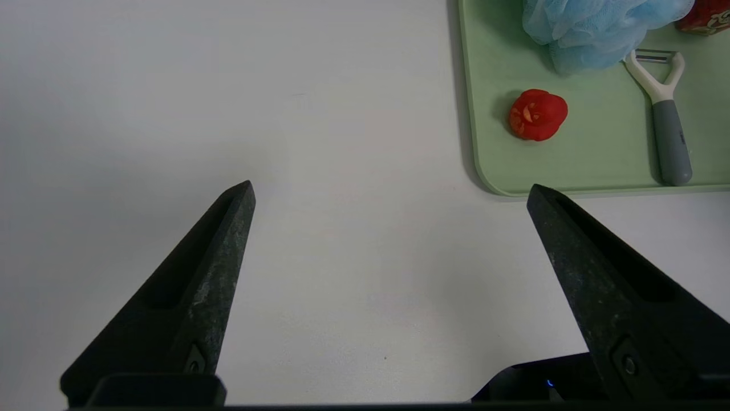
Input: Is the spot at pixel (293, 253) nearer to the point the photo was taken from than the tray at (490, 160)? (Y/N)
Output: Y
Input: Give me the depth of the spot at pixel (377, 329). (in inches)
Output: I'd say 11.4 inches.
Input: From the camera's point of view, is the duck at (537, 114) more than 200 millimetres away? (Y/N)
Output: Y
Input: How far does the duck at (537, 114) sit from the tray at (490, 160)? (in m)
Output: About 0.054 metres, straight-line.
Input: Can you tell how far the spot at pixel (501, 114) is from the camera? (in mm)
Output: About 334 millimetres from the camera.
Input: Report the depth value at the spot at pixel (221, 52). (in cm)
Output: About 28.8 centimetres.
